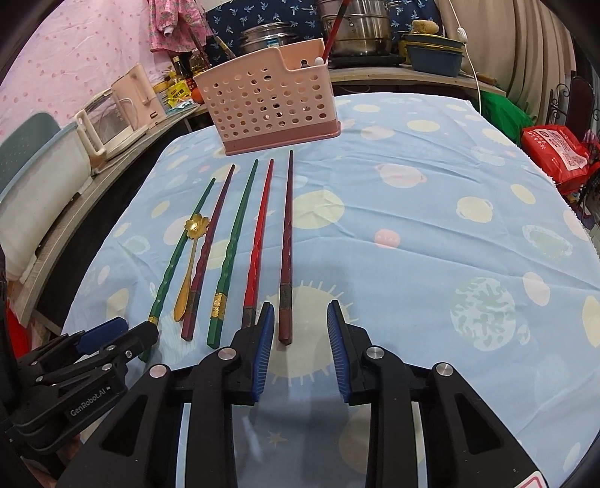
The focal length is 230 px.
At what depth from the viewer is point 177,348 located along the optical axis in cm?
14.4

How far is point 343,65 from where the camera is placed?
0.637 metres

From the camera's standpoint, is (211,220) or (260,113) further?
(260,113)

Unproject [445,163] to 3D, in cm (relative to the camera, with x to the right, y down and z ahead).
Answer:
(15.8, -9.9, 20.8)

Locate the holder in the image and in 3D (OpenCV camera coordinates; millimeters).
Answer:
[270,98], at (-41, -205, 258)

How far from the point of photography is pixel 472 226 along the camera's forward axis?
151mm

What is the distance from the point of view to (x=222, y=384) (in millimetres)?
63

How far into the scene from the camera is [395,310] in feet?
0.424

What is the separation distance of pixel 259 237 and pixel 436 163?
203 mm

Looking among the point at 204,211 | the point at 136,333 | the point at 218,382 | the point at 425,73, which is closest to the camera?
the point at 218,382

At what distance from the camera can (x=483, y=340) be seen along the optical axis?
0.099m

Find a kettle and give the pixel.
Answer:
(109,124)

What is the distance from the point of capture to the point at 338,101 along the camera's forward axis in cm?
40.7

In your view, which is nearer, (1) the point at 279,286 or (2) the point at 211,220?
(1) the point at 279,286

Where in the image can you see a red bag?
(558, 149)

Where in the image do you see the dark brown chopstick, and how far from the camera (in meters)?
(286, 240), 0.185 meters

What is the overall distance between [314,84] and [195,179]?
218 mm

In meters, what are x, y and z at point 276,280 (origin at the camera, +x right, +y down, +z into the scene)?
(-0.018, 0.020, 0.164)

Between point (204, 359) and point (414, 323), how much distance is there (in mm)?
112

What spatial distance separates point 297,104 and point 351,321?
0.273m

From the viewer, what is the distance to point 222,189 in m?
0.264
